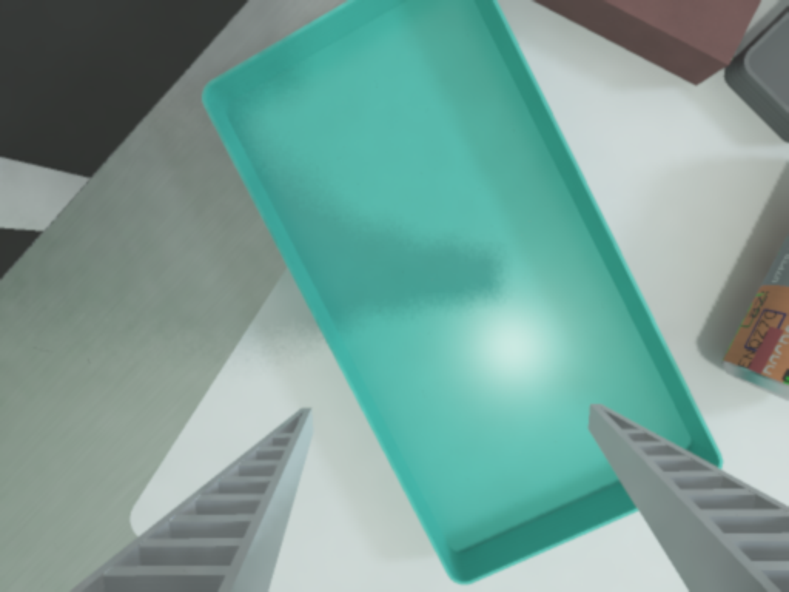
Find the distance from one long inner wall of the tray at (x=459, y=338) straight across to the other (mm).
146 millimetres

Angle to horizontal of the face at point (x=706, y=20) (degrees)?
10°

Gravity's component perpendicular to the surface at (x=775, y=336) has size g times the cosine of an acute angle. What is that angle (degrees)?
67°

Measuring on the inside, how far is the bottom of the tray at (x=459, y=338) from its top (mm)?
26 millimetres

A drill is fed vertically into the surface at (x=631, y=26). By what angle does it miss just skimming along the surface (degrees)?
0°

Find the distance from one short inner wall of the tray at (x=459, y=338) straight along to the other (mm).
286 millimetres

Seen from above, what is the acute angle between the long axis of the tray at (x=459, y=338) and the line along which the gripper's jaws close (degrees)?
64°

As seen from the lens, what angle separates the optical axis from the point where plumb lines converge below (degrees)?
6°

